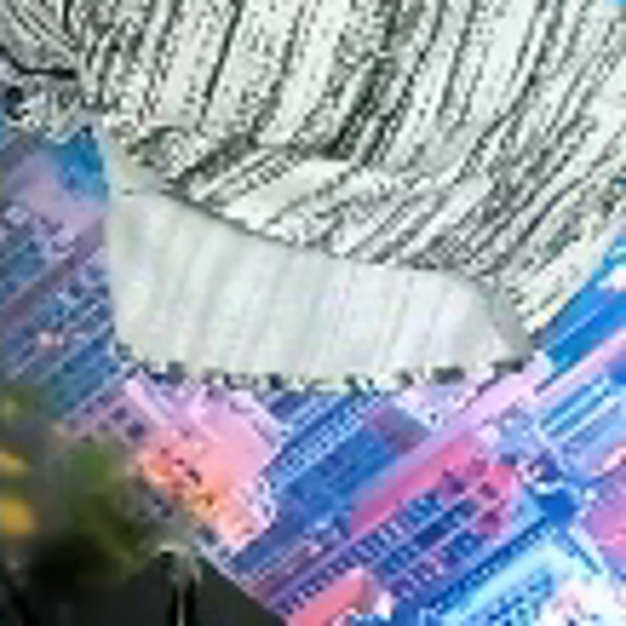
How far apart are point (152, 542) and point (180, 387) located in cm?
6.8

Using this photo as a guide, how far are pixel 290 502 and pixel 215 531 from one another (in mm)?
33

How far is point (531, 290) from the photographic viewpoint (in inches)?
20.11

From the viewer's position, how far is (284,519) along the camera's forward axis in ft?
1.667

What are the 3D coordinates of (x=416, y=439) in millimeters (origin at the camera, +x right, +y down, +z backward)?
(39, 48, -503)

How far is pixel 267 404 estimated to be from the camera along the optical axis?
532mm

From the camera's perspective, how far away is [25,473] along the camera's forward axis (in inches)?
22.07

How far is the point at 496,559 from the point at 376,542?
0.046 m

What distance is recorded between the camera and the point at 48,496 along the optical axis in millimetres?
551

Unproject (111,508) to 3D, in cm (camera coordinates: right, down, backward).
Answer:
(-8.3, 8.1, -53.8)

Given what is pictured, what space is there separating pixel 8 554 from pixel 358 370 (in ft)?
0.555

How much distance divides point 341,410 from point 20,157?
0.741 feet

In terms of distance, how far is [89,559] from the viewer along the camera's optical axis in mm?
531

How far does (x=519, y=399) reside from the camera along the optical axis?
496 mm

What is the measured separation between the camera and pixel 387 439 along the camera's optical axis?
50.7 centimetres

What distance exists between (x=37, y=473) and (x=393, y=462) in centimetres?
16.0

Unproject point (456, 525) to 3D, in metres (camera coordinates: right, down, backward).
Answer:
(0.052, 0.078, -0.484)

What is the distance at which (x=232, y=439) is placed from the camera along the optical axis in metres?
0.532
